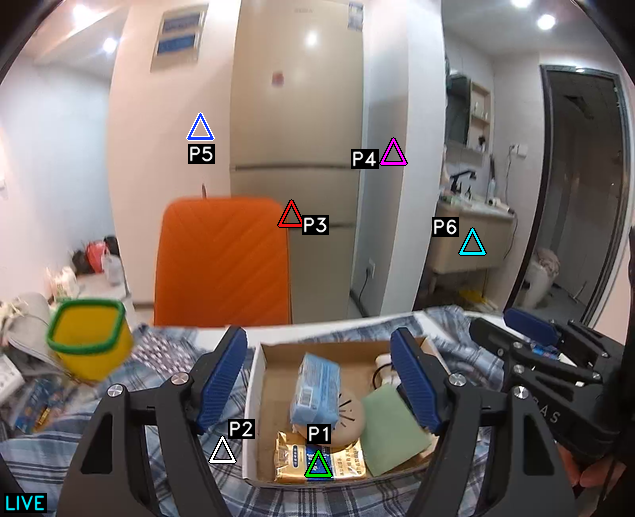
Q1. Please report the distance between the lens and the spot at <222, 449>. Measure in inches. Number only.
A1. 7.7

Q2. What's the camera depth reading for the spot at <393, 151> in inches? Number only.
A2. 43.2

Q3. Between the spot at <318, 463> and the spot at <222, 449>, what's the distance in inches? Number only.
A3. 4.3

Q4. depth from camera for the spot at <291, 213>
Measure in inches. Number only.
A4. 37.3

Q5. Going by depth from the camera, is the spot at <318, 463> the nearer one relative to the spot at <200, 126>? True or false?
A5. true

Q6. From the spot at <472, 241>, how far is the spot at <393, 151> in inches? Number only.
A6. 29.5

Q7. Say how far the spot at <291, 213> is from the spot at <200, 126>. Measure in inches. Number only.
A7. 32.5

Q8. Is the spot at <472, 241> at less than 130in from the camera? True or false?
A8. true

